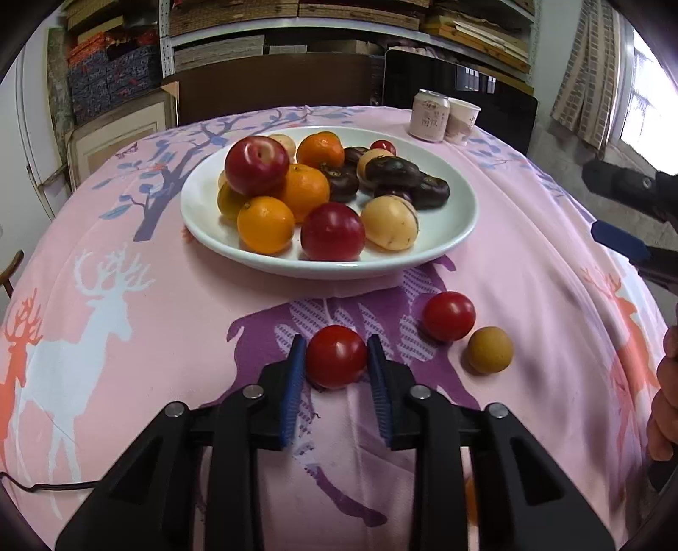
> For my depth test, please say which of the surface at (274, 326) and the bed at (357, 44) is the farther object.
not in frame
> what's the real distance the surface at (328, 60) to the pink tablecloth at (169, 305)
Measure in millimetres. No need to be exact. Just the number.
1124
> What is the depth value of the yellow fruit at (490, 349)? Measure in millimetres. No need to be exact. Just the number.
118
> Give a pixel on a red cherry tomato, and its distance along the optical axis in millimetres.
(336, 356), 112 mm
